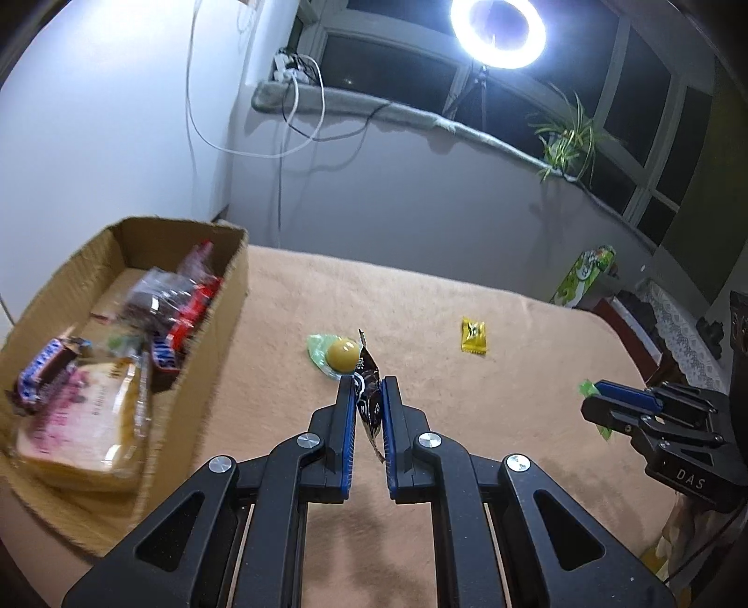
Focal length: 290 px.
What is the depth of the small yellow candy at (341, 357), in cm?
23.0
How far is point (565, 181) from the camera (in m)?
0.61
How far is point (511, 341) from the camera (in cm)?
30.5
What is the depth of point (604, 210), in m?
0.66
